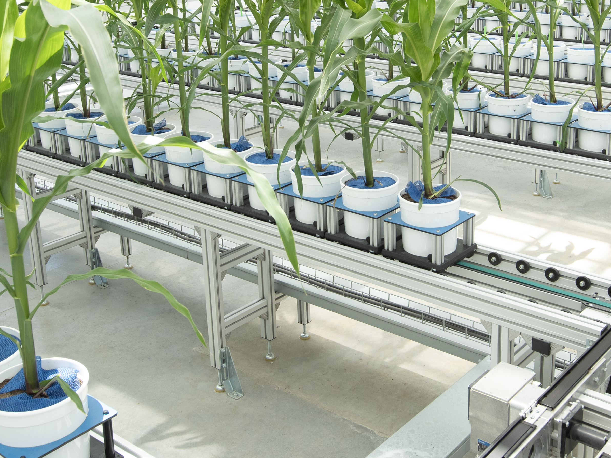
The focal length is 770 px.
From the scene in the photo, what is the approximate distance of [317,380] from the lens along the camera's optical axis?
2585 mm

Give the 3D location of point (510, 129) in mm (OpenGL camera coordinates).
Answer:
(680, 331, -2492)

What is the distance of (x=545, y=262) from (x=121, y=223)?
6.35 feet

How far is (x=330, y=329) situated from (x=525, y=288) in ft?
4.09

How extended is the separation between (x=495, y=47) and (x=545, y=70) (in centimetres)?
47

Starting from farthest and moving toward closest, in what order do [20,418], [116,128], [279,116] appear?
[279,116] > [20,418] > [116,128]

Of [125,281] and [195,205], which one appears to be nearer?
[195,205]

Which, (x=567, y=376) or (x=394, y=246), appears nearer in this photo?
(x=567, y=376)

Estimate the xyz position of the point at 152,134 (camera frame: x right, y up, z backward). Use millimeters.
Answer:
(-460, 288, -2339)

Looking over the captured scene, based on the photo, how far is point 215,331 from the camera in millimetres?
2532

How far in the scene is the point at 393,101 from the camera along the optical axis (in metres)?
2.63

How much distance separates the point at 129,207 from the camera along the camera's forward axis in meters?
3.55

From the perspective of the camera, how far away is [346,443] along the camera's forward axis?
7.46 feet

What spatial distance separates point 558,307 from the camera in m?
1.70

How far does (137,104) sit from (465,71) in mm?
1419

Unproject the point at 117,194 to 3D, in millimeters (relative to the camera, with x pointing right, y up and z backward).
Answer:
(-562, 109, -2359)

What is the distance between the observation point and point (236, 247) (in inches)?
105

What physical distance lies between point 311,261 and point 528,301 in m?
0.56

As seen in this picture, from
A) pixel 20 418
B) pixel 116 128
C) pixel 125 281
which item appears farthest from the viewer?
pixel 125 281

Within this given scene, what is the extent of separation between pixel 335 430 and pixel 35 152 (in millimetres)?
1417

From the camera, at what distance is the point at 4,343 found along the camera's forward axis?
1.33 meters

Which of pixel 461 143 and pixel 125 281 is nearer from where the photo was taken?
pixel 461 143

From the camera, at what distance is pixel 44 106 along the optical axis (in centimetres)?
108
